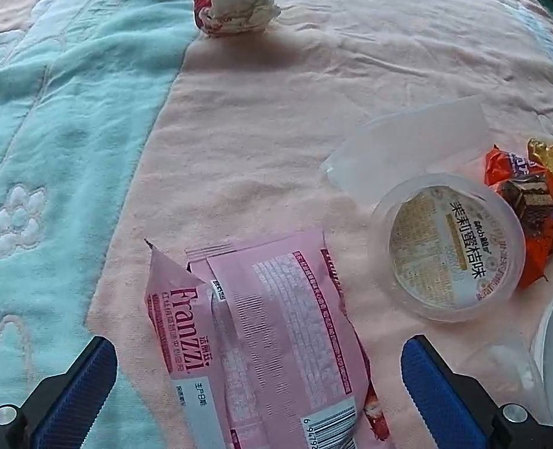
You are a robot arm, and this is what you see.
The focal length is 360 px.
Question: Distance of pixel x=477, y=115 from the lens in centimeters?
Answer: Roughly 15.1 cm

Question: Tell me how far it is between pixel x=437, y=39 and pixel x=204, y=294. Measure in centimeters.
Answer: Roughly 29.5 cm

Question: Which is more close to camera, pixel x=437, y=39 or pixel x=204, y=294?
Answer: Pixel x=204, y=294

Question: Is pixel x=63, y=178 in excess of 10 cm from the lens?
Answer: Yes

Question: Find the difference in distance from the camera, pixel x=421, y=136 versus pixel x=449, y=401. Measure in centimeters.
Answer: Roughly 6.3 cm

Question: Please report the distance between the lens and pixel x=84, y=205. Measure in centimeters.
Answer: Roughly 15.5 cm

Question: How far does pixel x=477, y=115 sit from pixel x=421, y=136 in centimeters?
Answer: Roughly 4.4 cm

